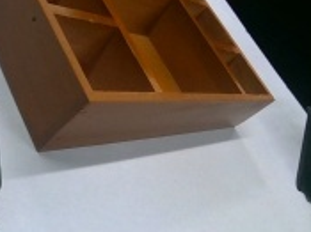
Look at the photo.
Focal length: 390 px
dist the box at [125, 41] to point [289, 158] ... 301 millimeters.
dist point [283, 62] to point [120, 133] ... 1177 millimeters.
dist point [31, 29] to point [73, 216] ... 107 millimeters.
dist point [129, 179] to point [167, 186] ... 37 millimeters.
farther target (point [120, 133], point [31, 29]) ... Point [120, 133].
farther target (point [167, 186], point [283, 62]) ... Point [283, 62].
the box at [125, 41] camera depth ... 251 millimeters.
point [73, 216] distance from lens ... 203 millimeters.
